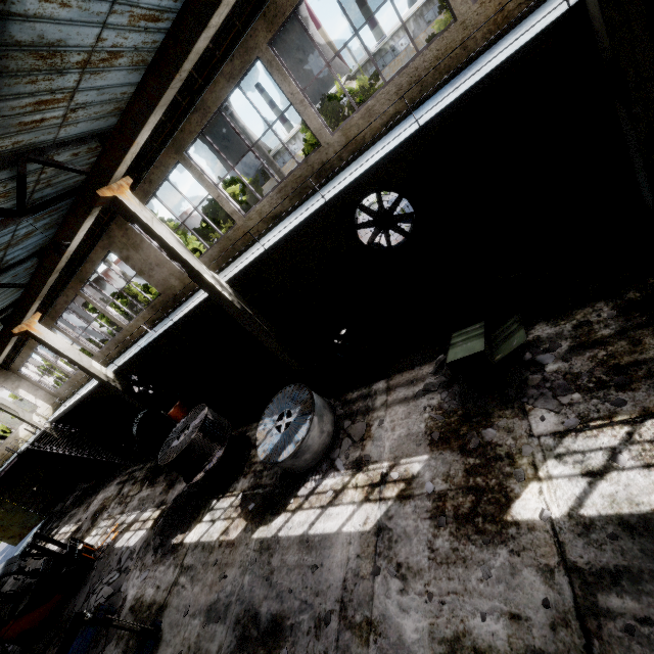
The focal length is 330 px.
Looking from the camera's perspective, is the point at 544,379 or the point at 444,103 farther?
the point at 444,103

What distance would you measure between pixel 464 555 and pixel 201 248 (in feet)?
118

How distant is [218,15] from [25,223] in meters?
9.95

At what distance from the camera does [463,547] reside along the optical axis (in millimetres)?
4730

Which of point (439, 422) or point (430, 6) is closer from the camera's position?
point (439, 422)

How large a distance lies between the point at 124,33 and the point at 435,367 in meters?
10.4

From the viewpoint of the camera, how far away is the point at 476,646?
393cm

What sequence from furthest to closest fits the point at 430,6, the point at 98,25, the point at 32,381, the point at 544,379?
1. the point at 430,6
2. the point at 32,381
3. the point at 98,25
4. the point at 544,379

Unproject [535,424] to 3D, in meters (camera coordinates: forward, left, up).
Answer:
(5.23, -3.34, -1.56)

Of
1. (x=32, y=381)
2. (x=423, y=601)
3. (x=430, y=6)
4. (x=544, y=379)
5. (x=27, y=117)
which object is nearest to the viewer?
(x=423, y=601)

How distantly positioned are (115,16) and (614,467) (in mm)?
11886

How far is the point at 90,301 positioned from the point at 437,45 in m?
17.4

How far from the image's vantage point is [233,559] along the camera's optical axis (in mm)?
7598

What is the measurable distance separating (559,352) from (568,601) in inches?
145

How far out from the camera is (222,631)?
21.2ft

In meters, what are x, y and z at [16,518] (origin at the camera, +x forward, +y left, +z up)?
(20.84, 19.77, -12.21)

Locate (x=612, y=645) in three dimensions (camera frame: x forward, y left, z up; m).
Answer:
(3.29, -2.87, -3.20)

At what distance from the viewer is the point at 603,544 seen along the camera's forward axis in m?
3.82

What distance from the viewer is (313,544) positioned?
6.45 meters

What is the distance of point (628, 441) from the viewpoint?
431 cm

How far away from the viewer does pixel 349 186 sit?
25.6 ft

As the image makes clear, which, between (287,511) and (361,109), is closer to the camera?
(287,511)

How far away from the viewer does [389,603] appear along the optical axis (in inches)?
191
